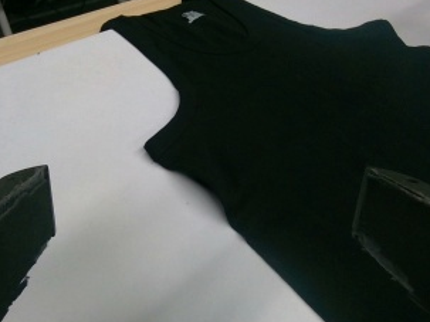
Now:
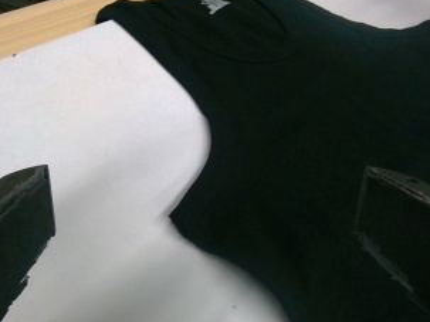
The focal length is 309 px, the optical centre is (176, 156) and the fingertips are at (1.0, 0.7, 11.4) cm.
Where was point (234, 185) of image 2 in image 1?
[193, 130]
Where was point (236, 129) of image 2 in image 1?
[199, 97]
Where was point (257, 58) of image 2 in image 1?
[222, 51]
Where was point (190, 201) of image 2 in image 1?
[159, 138]
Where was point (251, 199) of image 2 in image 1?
[205, 139]
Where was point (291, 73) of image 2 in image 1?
[248, 60]
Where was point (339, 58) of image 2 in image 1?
[289, 50]
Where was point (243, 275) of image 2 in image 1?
[193, 183]
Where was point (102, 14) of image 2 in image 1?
[105, 26]
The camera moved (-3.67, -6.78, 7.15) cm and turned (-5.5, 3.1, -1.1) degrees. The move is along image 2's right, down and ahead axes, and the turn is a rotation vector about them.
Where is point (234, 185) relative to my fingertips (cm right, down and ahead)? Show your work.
Match in image 1: (193, 130)
Lens distortion: small
Corrected for the turn = (193, 130) rotated by (5.5, -3.1, 1.1) degrees = (177, 100)
Parallax in y = 100 - 185 = -85 px
Pixels from centre = 100 - 156 = -56 px
Depth = (focal length * move down - pixels from centre * move ahead) / parallax = (309 * (-6.78) - (-56) * 7.15) / (-85) = (-2095.02 - (-400.4)) / (-85) = -1694.62 / (-85) = 19.9 cm
Right of the camera = (x - centre x) * depth / focal length = (234 - 176) * 19.9 / 309 = 3.7 cm
Down from the camera = (y - centre y) * depth / focal length = (185 - 156) * 19.9 / 309 = 1.9 cm
Offset = (right, down, depth) - fingertips = (3.7, 1.9, 19.9) - (1.0, 0.7, 11.4) = (2.7, 1.2, 8.5) cm
Between the fingers? no
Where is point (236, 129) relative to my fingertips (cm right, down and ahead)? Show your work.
Match in image 1: (199, 97)
Lens distortion: small
Corrected for the turn = (199, 97) rotated by (5.5, -3.1, 1.1) degrees = (184, 66)
Parallax in y = 66 - 129 = -63 px
Pixels from centre = 66 - 156 = -90 px
Depth = (focal length * move down - pixels from centre * move ahead) / parallax = (309 * (-6.78) - (-90) * 7.15) / (-63) = (-2095.02 - (-643.5)) / (-63) = -1451.52 / (-63) = 23.0 cm
Right of the camera = (x - centre x) * depth / focal length = (236 - 176) * 23.0 / 309 = 4.5 cm
Down from the camera = (y - centre y) * depth / focal length = (129 - 156) * 23.0 / 309 = -2.0 cm
Offset = (right, down, depth) - fingertips = (4.5, -2.0, 23.0) - (1.0, 0.7, 11.4) = (3.5, -2.7, 11.6) cm
Between the fingers? no
